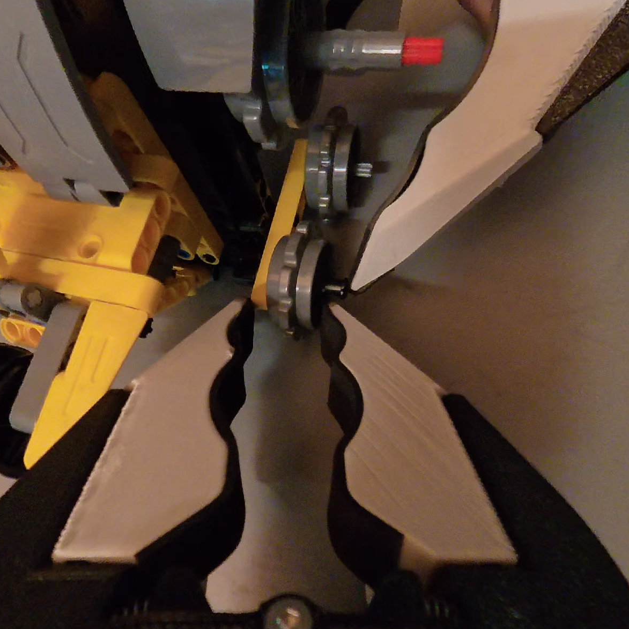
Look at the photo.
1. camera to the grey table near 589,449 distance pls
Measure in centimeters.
13.9 centimeters
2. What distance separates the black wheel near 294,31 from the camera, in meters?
0.095 meters
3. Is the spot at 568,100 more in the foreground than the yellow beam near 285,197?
Yep
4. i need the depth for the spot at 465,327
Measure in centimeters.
16.1 centimeters
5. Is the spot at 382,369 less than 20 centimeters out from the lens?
Yep
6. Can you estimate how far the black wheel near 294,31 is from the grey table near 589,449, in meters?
0.144 meters
